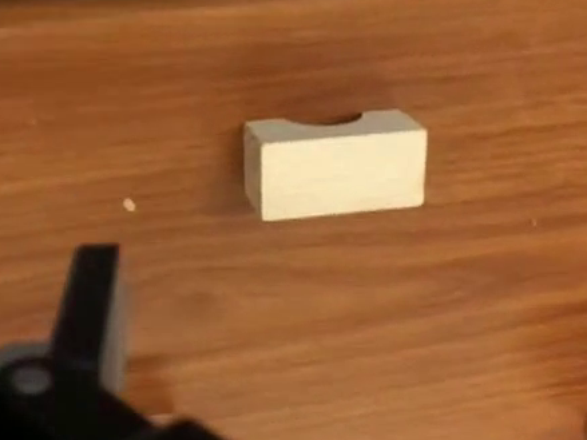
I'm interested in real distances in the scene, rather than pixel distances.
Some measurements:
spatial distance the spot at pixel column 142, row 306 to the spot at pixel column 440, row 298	12.3 cm
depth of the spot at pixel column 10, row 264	36.0 cm
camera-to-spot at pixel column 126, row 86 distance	34.7 cm
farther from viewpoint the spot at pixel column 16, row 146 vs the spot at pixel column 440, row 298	the spot at pixel column 440, row 298
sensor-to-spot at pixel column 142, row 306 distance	37.9 cm
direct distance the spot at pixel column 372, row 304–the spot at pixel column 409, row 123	8.4 cm
